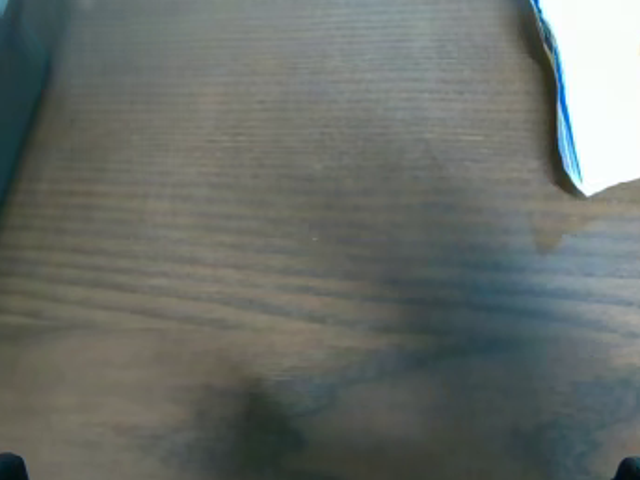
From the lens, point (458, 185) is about 215 mm away.
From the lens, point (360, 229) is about 212 mm away.
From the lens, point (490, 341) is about 187 mm away.
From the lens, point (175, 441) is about 184 mm away.
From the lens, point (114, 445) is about 186 mm away.
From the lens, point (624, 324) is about 184 mm away.
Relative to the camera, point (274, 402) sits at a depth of 186 mm.
